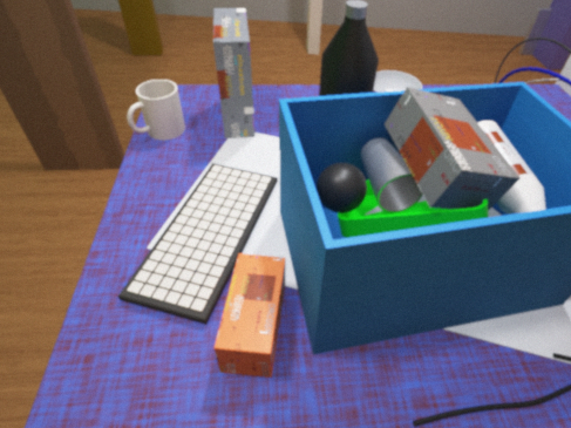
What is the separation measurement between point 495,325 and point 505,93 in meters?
0.34

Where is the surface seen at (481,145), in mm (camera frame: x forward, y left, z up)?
(473, -241, 84)

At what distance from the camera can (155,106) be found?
0.78m

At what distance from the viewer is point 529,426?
0.46 m

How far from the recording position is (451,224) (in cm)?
38.3

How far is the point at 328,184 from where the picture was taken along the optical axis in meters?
0.50

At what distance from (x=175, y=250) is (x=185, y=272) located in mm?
46

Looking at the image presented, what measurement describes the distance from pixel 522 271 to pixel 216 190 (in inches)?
19.09

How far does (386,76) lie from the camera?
3.216 ft

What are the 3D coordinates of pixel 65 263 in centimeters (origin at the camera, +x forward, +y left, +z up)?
(159.2, 83.4, -18.4)

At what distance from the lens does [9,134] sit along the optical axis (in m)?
2.15

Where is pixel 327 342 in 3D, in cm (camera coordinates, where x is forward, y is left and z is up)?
(50.6, -5.4, -16.1)

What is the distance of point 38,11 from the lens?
1434 millimetres

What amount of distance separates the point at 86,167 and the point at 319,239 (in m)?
1.85

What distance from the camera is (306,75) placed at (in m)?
2.64

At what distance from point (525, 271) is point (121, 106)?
234.9 cm

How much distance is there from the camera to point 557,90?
3.298 ft
